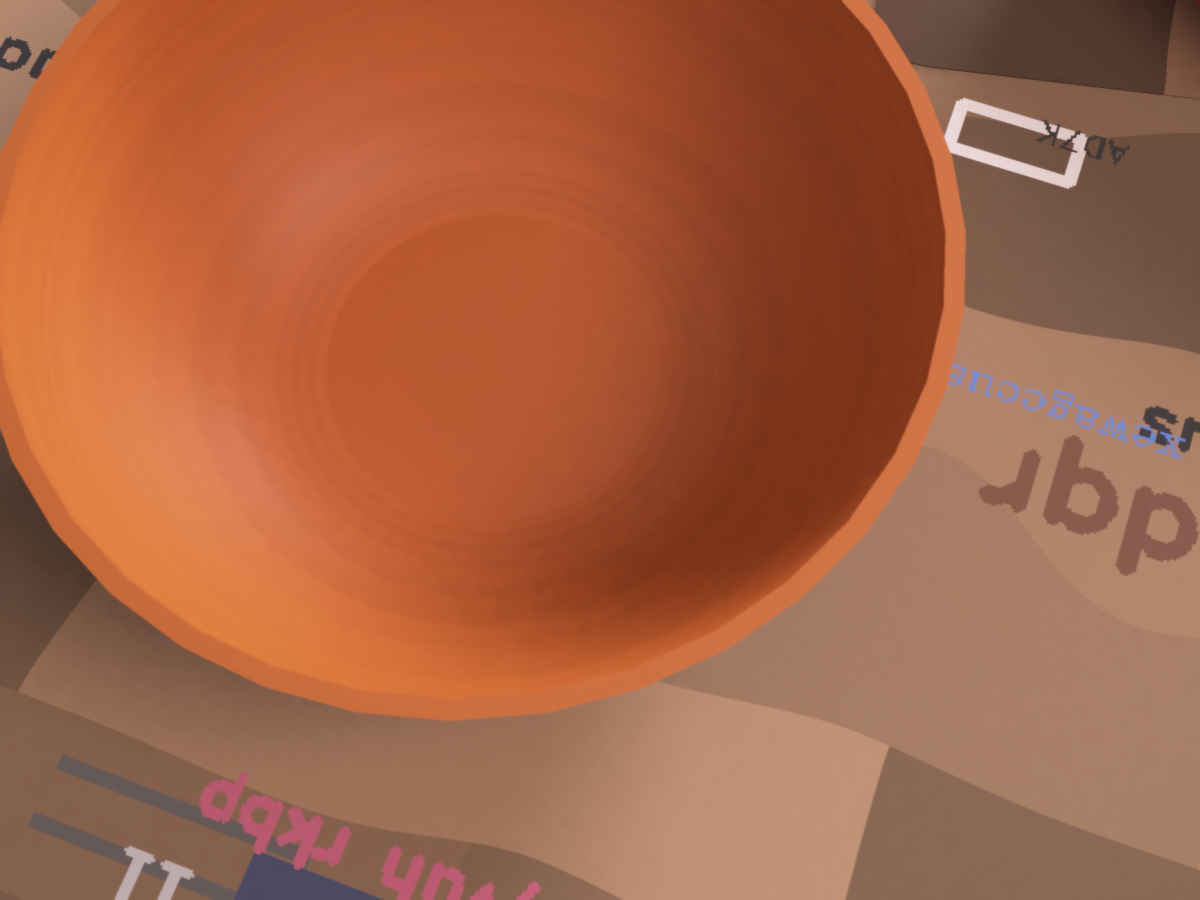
Q: What depth would a depth sensor at the camera report for the bowl at pixel (x=472, y=328)?
A: Around 29.5 centimetres.
Q: the depth at the surface at (x=898, y=294)?
A: It's 25.9 centimetres away.
Q: The surface at (x=745, y=616) vs the surface at (x=593, y=473): is the first one nearer the camera? Yes or no?
A: yes
Q: Could you estimate how far the surface at (x=640, y=373) is from the camera?
A: About 29.2 centimetres from the camera.
